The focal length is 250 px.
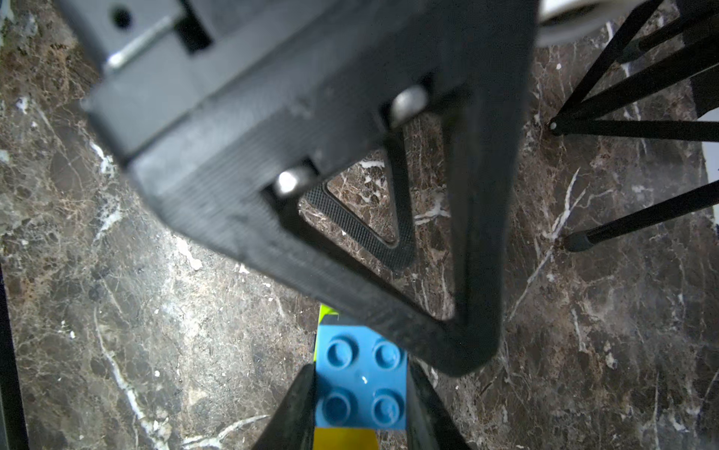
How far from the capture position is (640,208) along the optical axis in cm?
28.2

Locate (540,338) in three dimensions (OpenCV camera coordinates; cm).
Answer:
(19.1, 10.3, 26.1)

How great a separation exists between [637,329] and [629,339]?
0.014m

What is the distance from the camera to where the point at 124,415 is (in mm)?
209

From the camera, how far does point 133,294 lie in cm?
21.3

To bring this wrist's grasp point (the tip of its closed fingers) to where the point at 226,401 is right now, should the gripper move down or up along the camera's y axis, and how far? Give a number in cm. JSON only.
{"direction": "down", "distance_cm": 8.7}

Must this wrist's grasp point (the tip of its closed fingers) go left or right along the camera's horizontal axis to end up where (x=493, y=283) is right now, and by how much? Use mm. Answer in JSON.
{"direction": "right", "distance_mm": 31}

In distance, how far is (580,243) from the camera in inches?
9.84

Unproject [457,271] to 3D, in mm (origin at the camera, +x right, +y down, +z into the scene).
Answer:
(24, 9, 60)

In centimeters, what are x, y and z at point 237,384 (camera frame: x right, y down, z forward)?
(-10.3, 12.5, 22.1)

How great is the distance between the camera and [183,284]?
0.715 ft

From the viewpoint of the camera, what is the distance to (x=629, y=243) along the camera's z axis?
0.279 meters

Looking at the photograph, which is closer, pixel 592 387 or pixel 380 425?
pixel 380 425

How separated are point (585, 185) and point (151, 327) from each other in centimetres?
44.5

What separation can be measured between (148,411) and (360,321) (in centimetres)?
26.4

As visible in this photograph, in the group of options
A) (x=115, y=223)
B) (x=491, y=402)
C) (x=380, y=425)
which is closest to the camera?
(x=380, y=425)

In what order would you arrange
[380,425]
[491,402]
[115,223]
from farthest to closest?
[491,402]
[115,223]
[380,425]

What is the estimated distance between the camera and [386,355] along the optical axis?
0.088m

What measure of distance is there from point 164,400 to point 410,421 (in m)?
0.235

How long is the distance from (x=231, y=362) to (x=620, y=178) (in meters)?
0.438

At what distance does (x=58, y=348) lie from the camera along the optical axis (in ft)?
0.670

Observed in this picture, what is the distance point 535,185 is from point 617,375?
0.212 meters

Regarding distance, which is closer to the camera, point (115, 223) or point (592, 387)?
point (115, 223)

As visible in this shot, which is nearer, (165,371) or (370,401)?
(370,401)

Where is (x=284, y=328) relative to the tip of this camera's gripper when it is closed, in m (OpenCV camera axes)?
(-0.065, 0.031, 0.132)

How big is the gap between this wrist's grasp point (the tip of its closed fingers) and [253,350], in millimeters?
164

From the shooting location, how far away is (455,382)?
9.74 inches
